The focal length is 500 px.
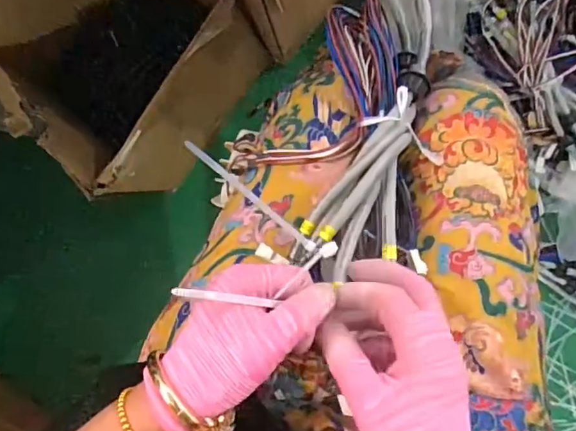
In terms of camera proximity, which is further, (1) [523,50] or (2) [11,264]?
(2) [11,264]

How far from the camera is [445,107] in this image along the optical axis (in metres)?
0.464

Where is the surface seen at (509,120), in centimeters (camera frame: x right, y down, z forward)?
(19.7, -8.6, 45.7)

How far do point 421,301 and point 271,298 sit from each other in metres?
0.094

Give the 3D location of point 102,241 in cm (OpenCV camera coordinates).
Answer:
(-40.5, 5.4, 105.0)

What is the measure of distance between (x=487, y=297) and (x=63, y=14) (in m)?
0.827

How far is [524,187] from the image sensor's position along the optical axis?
45.7 cm

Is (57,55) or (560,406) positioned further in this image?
(560,406)

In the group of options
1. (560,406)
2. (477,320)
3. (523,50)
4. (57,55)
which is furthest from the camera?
(560,406)

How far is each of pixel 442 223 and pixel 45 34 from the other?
75.8cm

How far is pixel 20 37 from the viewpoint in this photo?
0.799 m

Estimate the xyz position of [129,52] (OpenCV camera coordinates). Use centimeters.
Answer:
(-31.5, -32.4, 94.6)

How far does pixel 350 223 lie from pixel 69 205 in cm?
80.4

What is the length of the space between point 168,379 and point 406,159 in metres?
0.293

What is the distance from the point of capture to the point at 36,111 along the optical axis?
2.750ft

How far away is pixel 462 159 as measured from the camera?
443 mm

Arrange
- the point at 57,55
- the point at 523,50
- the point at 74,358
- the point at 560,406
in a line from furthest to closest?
the point at 74,358 → the point at 560,406 → the point at 57,55 → the point at 523,50

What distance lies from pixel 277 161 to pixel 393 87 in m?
0.126

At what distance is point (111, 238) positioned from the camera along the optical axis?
105.1cm

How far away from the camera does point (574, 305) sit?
0.934 metres

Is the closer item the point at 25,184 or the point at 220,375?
the point at 220,375

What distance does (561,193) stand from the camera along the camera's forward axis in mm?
848

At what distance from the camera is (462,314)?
41.7cm
